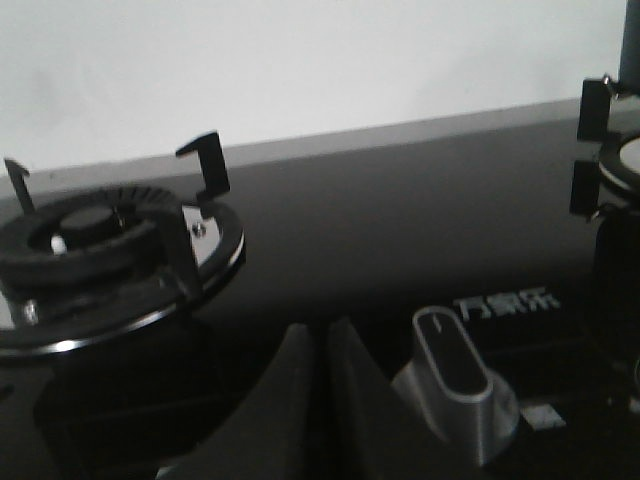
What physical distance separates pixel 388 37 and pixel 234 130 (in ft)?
0.64

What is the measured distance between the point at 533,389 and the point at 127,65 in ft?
1.57

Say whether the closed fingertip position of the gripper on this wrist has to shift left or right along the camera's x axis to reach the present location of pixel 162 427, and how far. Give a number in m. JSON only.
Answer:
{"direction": "left", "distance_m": 0.063}

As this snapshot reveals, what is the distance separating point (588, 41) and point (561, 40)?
0.104ft

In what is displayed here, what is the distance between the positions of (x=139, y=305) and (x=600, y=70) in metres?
0.56

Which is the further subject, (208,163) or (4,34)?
(4,34)

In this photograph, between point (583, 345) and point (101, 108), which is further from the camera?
point (101, 108)

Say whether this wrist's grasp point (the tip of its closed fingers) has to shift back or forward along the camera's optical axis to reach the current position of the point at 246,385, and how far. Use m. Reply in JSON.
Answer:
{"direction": "forward", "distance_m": 0.099}

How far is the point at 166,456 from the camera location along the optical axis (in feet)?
0.61

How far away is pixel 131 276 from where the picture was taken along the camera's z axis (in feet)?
0.92

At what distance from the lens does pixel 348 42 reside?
1.722 ft

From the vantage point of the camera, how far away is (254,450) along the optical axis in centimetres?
6.6

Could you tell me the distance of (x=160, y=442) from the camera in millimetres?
193

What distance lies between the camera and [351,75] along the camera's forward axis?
54.0 cm

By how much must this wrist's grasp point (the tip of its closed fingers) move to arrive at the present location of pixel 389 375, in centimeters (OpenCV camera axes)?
(3.0, 3.4, 9.6)

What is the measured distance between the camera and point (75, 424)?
0.21 metres

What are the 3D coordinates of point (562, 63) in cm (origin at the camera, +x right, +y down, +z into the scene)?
(27.1, -17.6, 55.9)

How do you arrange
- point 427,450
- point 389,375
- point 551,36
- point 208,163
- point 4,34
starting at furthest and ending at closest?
point 551,36, point 4,34, point 208,163, point 389,375, point 427,450

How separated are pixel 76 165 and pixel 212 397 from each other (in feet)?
1.41

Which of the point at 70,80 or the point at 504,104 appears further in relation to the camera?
the point at 504,104

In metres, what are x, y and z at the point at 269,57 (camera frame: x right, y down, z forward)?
(-0.054, -0.172, 0.523)

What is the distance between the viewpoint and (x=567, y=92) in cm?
57.4

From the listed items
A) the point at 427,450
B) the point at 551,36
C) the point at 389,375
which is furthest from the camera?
the point at 551,36

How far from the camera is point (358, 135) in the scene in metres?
0.54

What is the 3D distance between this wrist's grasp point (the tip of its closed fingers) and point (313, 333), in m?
0.13

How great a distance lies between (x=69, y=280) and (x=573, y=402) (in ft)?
0.81

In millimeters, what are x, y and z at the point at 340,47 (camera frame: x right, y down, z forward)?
(21, -184, 527)
